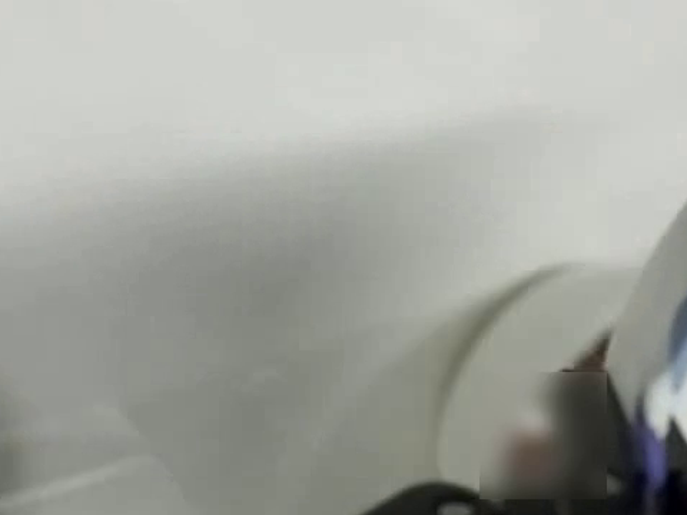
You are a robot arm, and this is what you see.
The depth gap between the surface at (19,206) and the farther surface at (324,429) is 0.093m.
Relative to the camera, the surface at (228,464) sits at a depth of 0.321m.
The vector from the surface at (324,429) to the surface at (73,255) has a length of 0.113m.
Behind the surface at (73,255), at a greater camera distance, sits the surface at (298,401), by 0.067m.
